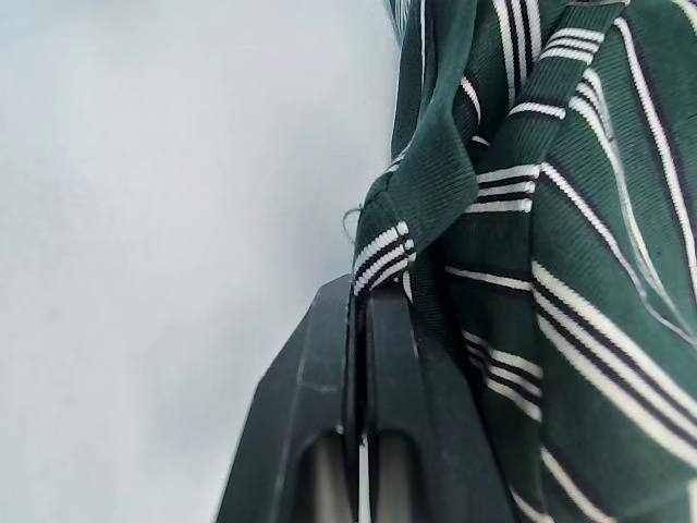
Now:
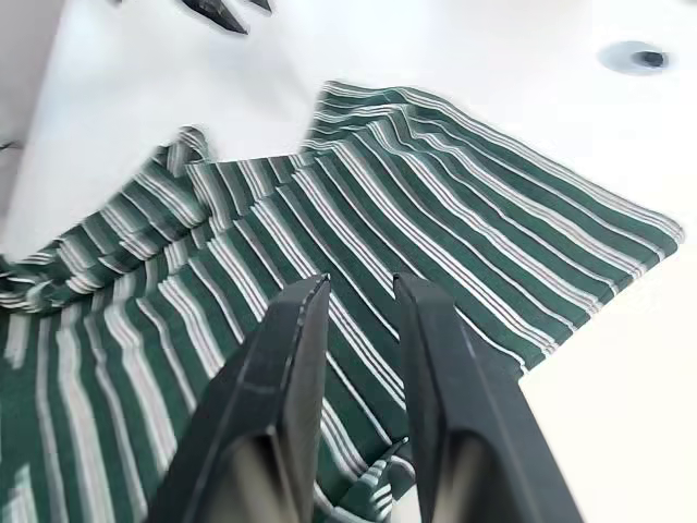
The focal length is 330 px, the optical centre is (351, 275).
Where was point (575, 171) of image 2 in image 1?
out of view
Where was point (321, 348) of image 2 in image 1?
on the gripper
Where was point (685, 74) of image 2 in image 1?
out of view
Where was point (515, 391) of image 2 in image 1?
on the gripper
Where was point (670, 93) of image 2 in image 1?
out of view
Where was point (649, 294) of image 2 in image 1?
out of view
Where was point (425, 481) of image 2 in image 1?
on the gripper
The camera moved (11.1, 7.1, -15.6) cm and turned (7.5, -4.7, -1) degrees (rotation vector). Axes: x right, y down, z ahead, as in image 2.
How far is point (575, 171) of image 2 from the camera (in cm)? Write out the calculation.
Same point in image 1: out of view, so can't triangulate
Estimated depth ≈ 23.3 cm
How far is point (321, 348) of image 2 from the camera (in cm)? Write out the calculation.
Same point in image 1: it moves with the camera, so can't triangulate
Estimated depth ≈ 8.8 cm
